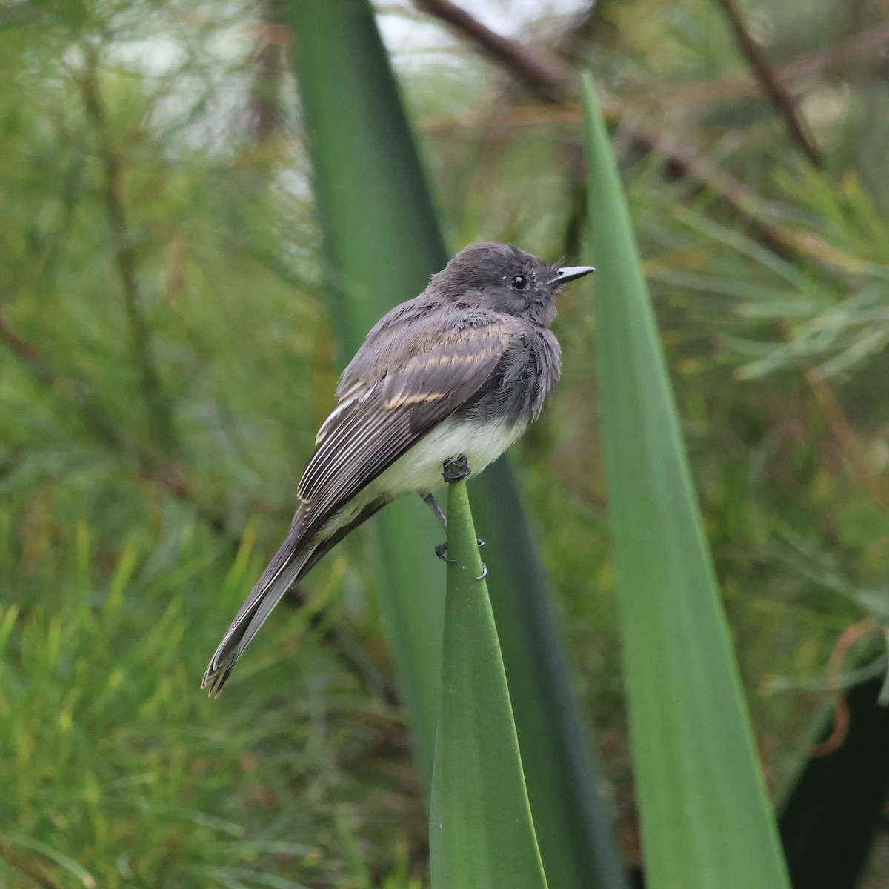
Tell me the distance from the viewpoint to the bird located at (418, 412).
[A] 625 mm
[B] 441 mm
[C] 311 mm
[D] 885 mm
B
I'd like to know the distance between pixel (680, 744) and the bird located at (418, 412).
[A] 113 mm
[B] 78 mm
A
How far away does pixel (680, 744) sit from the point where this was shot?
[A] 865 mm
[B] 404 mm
B
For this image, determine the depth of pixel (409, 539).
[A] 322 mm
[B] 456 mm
B
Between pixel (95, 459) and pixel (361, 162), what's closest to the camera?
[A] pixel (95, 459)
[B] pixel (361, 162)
B
